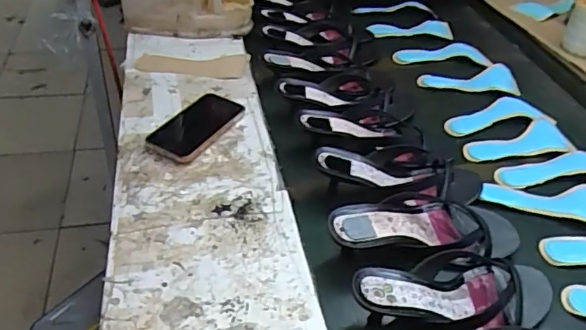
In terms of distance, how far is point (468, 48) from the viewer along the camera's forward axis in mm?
1137

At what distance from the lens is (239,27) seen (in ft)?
3.458

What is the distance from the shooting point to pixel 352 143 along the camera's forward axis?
2.511ft

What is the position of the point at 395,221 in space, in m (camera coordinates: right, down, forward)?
(0.128, 0.070, 0.654)

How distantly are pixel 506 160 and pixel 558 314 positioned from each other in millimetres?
292

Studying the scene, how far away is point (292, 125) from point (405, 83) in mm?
302

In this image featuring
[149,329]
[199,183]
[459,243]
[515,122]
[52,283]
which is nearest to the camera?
[149,329]

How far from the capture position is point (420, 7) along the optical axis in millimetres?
1291

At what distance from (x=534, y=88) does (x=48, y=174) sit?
1.611 meters

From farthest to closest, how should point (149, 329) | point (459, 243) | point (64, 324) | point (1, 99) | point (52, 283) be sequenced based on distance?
point (1, 99)
point (52, 283)
point (64, 324)
point (459, 243)
point (149, 329)

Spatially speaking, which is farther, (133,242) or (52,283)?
(52,283)

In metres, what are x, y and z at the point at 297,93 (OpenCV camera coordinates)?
(0.007, -0.120, 0.861)

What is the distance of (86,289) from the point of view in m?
1.084

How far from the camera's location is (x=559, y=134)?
905 millimetres

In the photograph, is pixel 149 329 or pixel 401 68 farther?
pixel 401 68

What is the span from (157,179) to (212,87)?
24.3 cm

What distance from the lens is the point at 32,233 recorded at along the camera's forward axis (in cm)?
163.7

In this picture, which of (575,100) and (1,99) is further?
(1,99)

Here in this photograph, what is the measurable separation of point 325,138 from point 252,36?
0.350 meters

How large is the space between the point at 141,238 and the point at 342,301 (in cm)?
25.3

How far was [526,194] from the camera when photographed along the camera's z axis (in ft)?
2.554

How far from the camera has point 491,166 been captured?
2.700 ft

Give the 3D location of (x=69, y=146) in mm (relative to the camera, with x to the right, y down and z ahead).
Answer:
(-852, -73, 1973)
